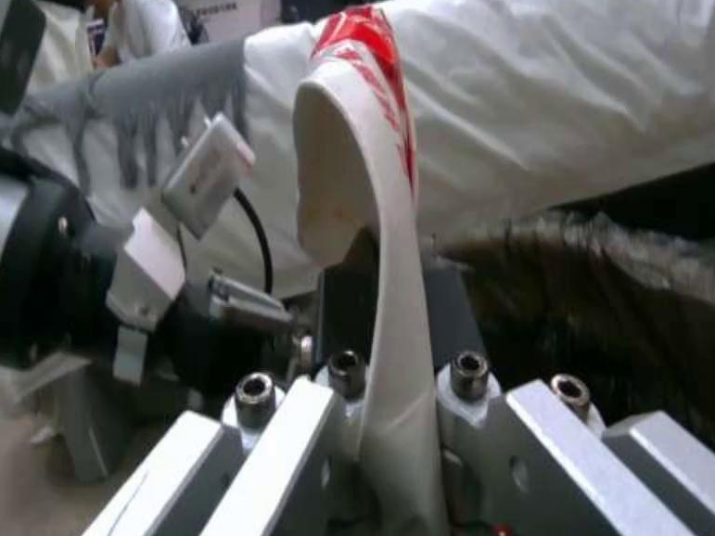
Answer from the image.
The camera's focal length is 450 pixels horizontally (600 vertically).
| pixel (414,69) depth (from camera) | 62.0 cm |
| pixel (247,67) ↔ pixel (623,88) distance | 52.4 cm |
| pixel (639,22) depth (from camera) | 64.1 cm |
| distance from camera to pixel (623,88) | 63.8 cm |
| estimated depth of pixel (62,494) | 76.6 cm |
